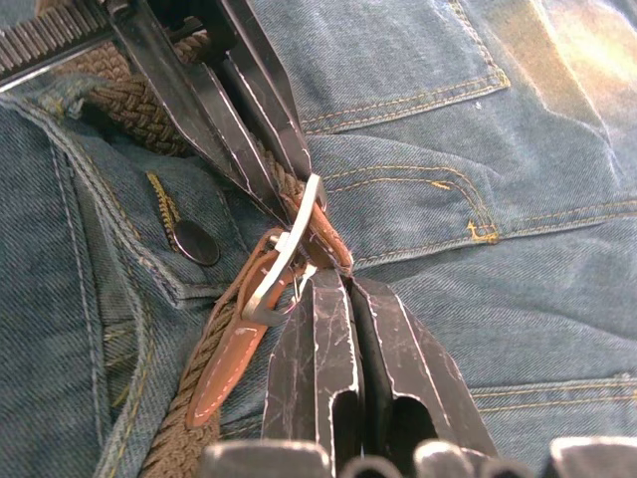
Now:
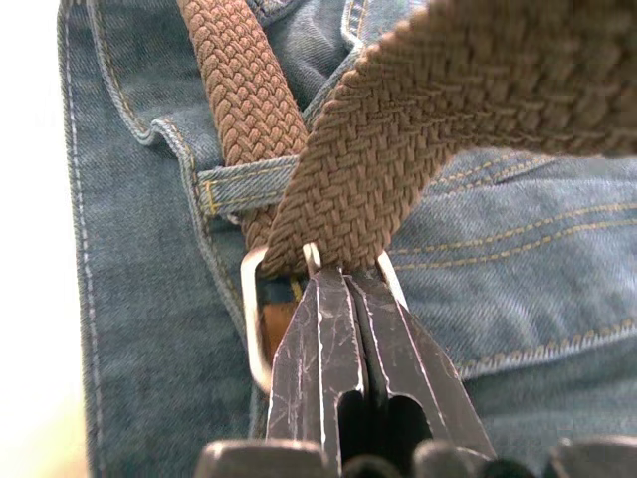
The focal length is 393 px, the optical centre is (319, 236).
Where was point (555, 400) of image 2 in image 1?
hidden
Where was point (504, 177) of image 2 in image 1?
[338, 129]
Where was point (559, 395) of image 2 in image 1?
hidden
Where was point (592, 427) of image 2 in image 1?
hidden
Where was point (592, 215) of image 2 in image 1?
[396, 169]
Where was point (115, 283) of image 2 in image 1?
out of view
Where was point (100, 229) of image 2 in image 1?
out of view
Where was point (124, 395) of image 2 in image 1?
out of view
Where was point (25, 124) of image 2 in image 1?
out of view
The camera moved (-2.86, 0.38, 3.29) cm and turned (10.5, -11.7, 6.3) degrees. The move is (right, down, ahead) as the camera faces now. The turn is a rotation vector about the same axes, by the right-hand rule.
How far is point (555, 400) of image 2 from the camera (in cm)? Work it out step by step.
Match in image 1: hidden, so can't triangulate
Estimated depth ≈ 10.6 cm
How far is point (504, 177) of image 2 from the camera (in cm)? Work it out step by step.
Match in image 1: (338, 129)
Lens distortion: small
With the camera's turn undone = (338, 129) rotated by (-10.5, 11.7, -6.3) degrees = (410, 196)
Disparity in x = 410 - 504 = -94 px
Pixels from centre = 410 - 319 = 91 px
Depth = (focal length × move right - pixels from centre × move ahead) / disparity = (393 × (-2.86) - 91 × 3.29) / (-94) = (-1123.98 - 299.39) / (-94) = -1423.37 / (-94) = 15.1 cm
